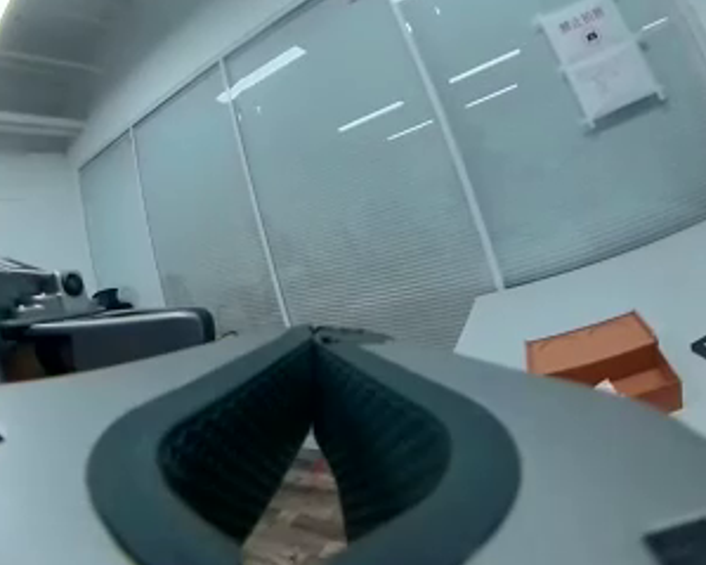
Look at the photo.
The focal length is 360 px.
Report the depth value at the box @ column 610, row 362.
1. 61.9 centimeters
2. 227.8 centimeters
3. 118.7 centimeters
1.

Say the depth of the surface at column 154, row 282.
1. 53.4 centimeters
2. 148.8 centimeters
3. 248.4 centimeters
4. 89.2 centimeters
3.

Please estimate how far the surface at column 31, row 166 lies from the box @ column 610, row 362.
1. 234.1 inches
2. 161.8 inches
2.

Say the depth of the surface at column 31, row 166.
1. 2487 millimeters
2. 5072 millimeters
1.

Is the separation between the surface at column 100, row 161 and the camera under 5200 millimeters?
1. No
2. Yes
2.

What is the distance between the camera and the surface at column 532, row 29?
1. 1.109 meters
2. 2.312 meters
1.

